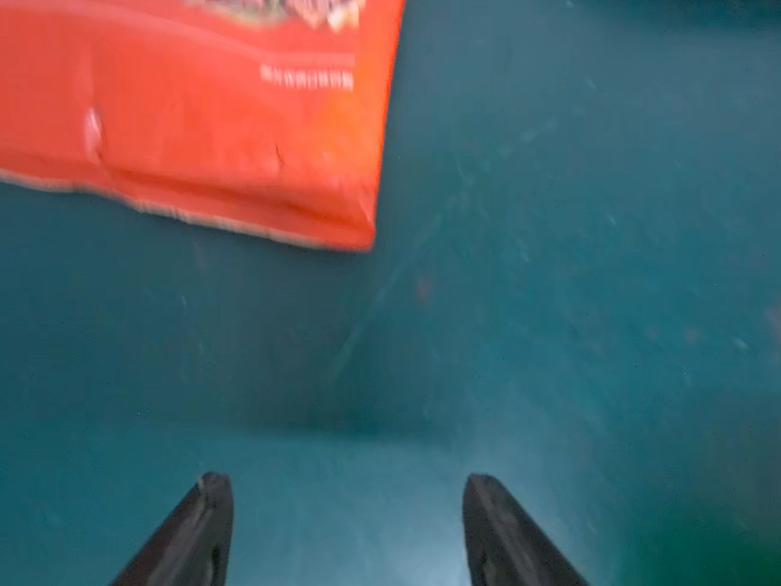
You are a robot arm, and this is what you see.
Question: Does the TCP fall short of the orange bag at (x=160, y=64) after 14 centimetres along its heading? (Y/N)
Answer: N

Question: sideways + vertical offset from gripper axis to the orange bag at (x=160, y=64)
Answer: 6.4 centimetres to the left, then 8.5 centimetres up

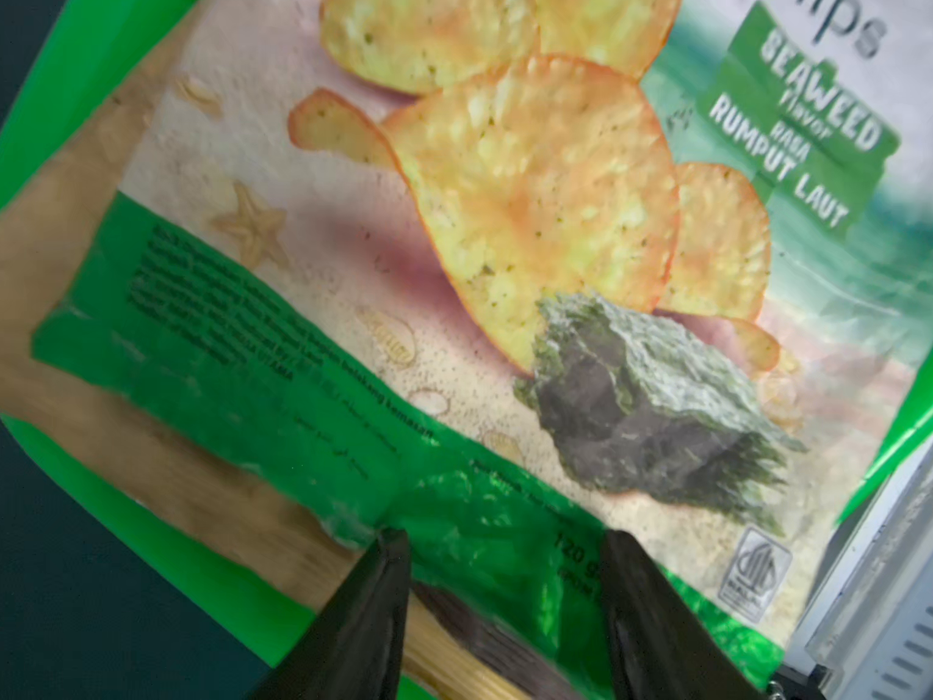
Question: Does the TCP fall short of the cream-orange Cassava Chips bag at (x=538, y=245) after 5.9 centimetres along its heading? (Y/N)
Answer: N

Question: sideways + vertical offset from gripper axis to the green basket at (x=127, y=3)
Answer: 11.0 centimetres to the left, then 11.2 centimetres up

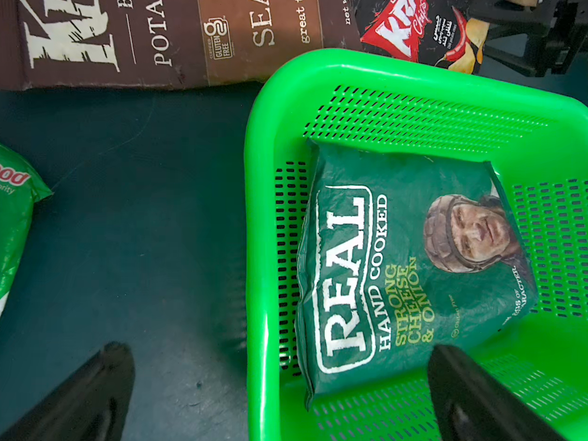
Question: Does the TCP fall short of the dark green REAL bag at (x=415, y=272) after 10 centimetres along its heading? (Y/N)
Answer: Y

